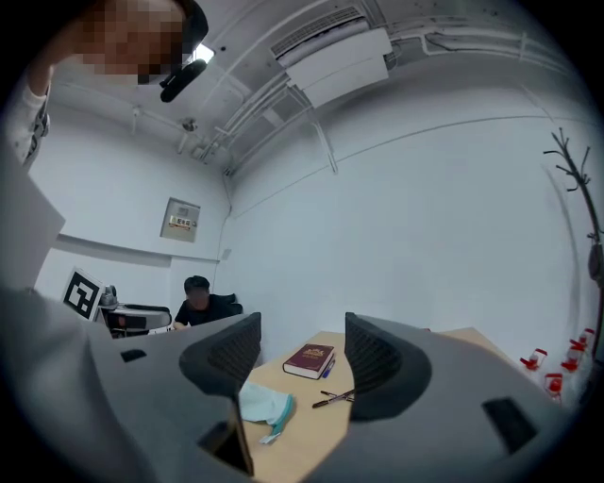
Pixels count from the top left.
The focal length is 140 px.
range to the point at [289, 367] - 0.470 m
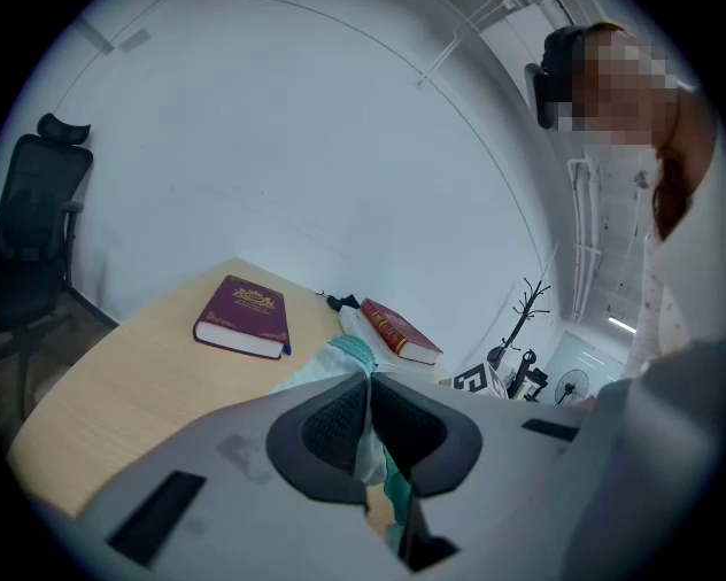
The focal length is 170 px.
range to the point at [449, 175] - 0.811 m
